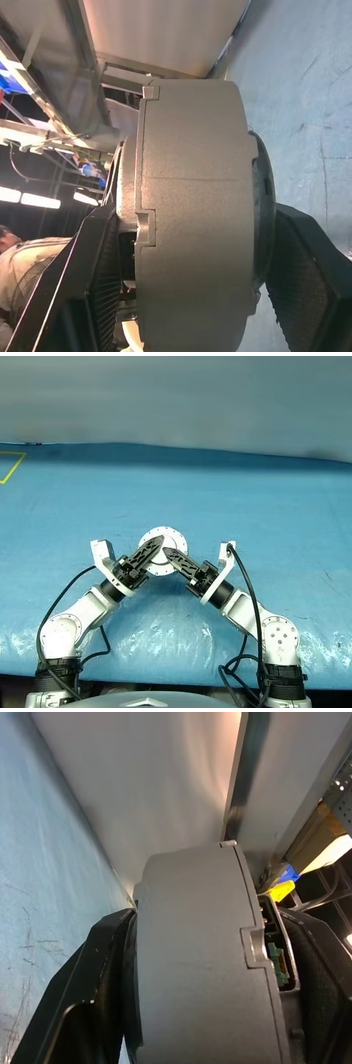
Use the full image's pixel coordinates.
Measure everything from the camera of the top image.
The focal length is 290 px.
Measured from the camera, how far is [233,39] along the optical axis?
2.440ft

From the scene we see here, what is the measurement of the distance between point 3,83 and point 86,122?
0.340 meters

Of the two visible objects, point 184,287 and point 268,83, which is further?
point 268,83

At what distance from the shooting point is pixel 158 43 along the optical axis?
0.853 metres

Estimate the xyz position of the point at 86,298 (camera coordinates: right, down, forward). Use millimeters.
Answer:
(-18, 25, 59)

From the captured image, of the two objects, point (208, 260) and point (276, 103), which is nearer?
point (208, 260)

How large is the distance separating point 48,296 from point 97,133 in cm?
94.7

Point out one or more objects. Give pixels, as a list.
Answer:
- person (6, 272)

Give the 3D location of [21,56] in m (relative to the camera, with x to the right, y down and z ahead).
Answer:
(-0.274, -0.213, 0.494)

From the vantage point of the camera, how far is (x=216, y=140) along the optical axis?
0.257ft

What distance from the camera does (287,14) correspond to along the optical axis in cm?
41.1

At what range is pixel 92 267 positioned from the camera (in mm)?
65

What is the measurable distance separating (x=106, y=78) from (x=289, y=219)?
1022mm

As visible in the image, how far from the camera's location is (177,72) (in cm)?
96.6

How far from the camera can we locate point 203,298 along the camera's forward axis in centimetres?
7.3

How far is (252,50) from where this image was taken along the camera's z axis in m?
0.539

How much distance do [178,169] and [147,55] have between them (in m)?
0.914
